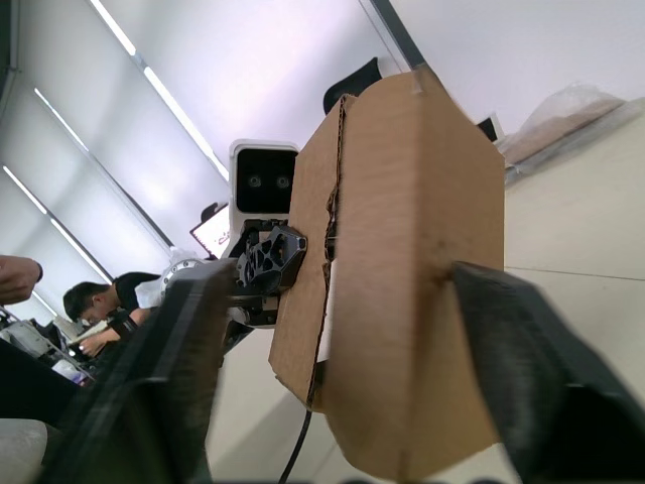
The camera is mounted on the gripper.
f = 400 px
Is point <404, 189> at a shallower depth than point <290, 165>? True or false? True.
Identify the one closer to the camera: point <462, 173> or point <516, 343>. Point <516, 343>.
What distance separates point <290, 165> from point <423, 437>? About 7.2 inches.
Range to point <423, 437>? About 3.4 inches.
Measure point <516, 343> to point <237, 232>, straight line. About 7.5 inches.
